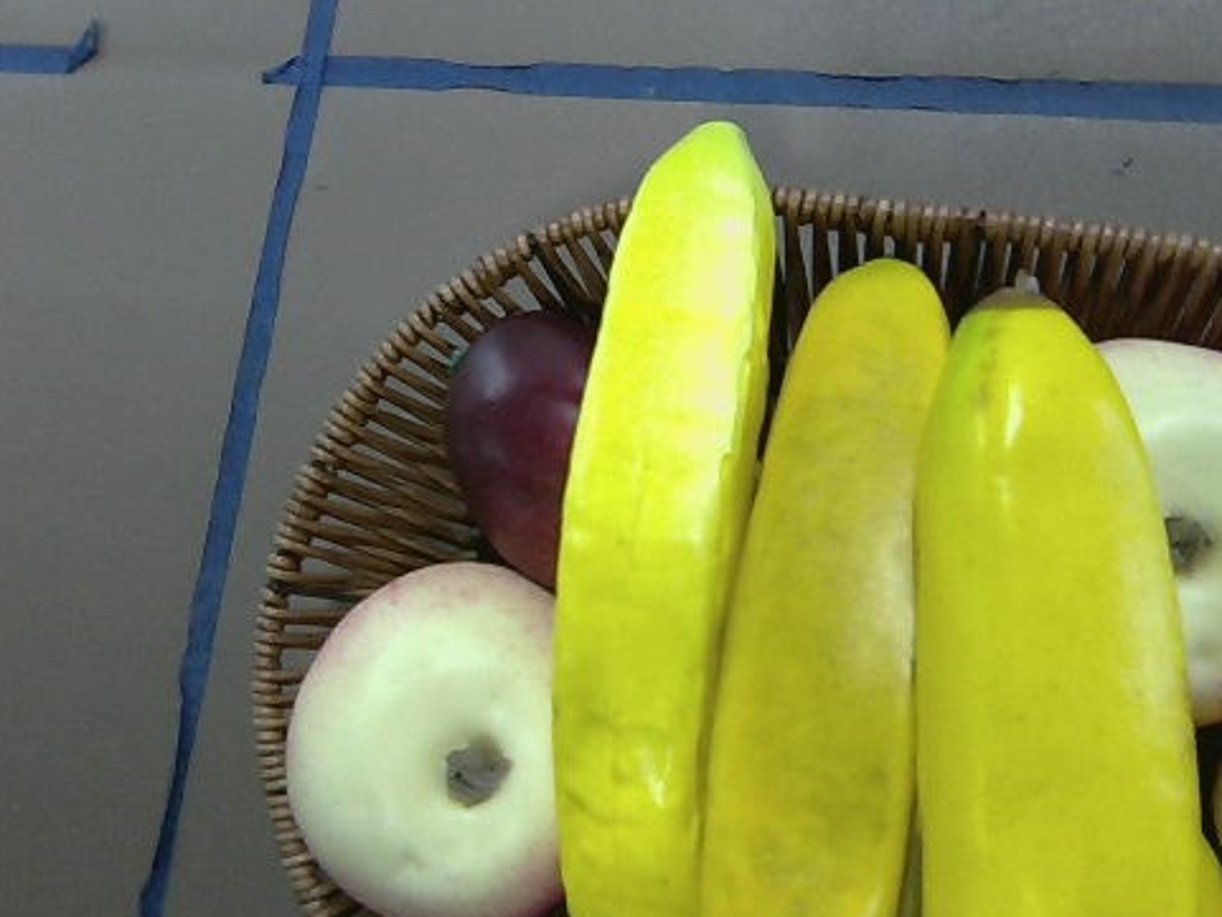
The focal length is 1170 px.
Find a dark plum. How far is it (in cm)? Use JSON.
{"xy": [517, 379], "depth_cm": 27.4}
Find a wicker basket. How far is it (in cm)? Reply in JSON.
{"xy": [374, 509], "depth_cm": 31.5}
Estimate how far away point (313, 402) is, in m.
0.356
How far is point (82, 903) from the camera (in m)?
0.356
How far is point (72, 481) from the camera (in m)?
0.377
